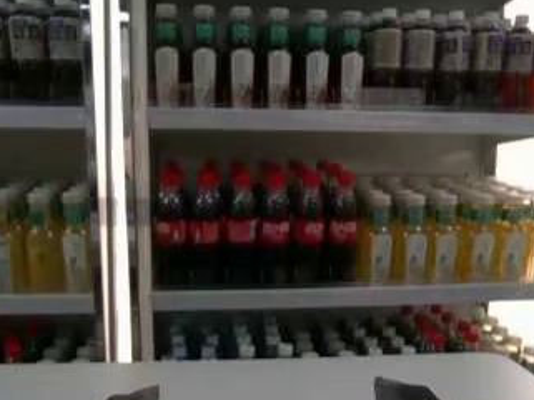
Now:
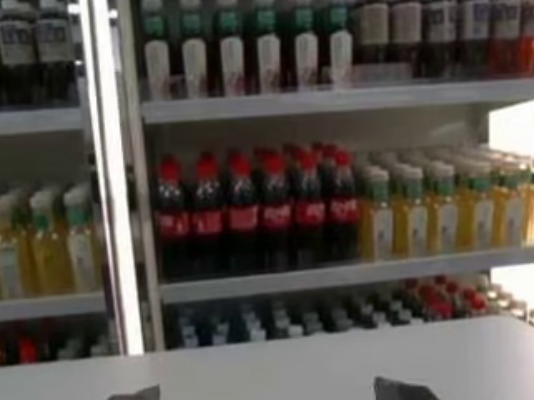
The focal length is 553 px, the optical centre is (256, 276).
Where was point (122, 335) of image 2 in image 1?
[110, 340]
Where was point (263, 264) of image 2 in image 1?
[258, 279]
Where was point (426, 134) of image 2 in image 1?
[432, 161]
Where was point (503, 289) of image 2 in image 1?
[498, 323]
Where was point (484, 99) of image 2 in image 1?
[493, 131]
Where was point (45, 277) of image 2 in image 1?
[37, 274]
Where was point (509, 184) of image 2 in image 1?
[512, 218]
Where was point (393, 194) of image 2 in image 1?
[394, 219]
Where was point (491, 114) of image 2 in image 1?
[499, 146]
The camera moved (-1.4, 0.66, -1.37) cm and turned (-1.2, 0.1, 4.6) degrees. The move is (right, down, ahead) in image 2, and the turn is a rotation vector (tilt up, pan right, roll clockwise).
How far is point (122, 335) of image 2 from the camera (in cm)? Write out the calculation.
Same point in image 1: (110, 340)
Lens distortion: small
With the camera's turn undone = (110, 340) rotated by (1.2, -0.1, -4.6) degrees = (114, 340)
Parallax in x = 114 - 122 = -8 px, too small to triangulate
Estimated depth ~ 102.1 cm
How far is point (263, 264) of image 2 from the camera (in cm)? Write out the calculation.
Same point in image 1: (258, 279)
Lens distortion: small
With the camera's turn undone = (258, 279) rotated by (1.2, -0.1, -4.6) degrees = (257, 267)
Parallax in x = 257 - 263 = -6 px, too small to triangulate
Estimated depth ~ 116.9 cm
